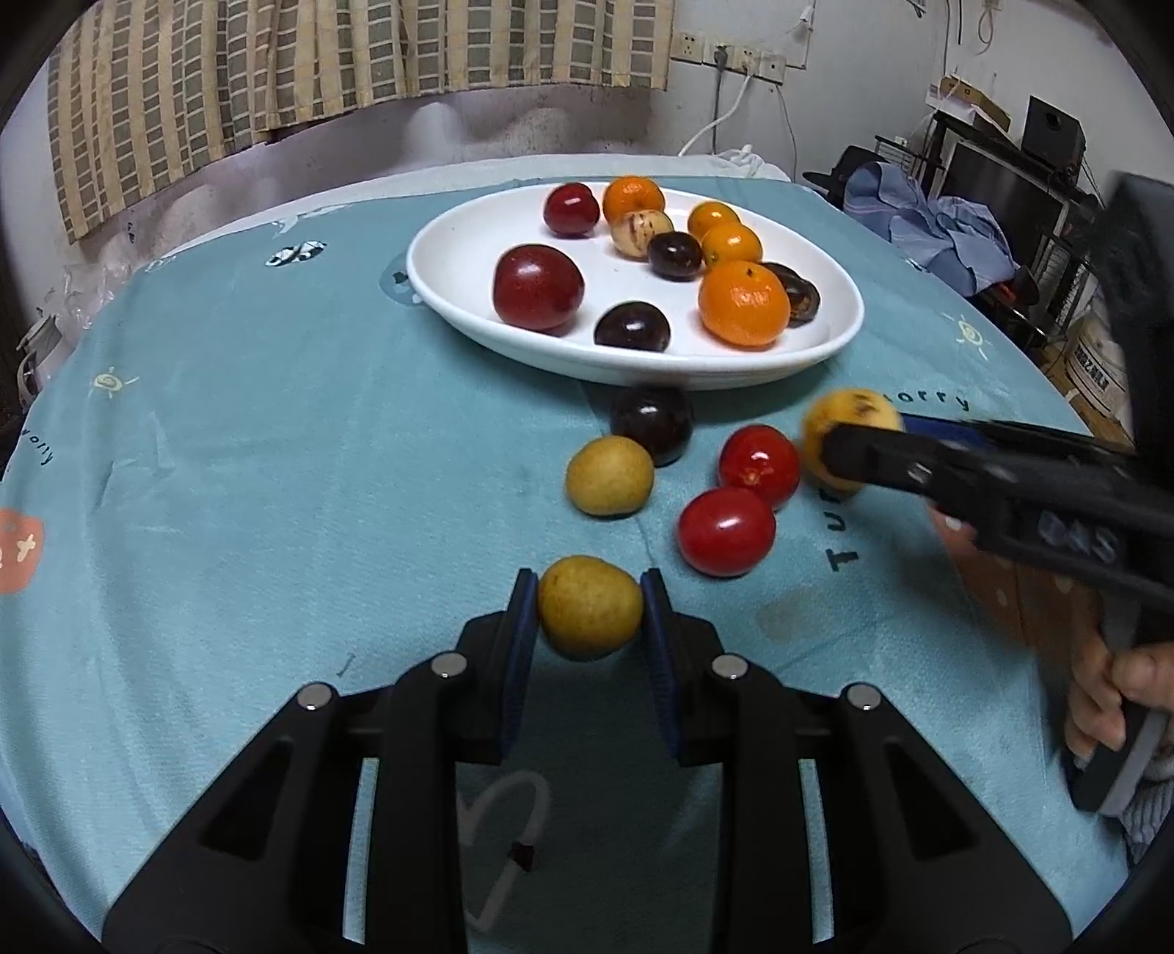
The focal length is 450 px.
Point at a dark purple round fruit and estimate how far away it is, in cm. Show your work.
Pixel: (637, 326)
Edges: (599, 320), (670, 329)
Size in the image = sqrt((670 - 599)**2 + (329 - 320)**2) = 72 px
Real size ~ 2.8 cm
Distance from the camera = focal length * real size / size in the image = 450 * 2.8 / 72 = 17.5 cm
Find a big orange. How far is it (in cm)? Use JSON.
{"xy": [743, 303], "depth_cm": 18.4}
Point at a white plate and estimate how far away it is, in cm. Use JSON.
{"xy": [454, 253], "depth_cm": 23.9}
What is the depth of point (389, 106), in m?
0.65
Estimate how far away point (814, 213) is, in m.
0.35
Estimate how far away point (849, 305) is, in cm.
20.1
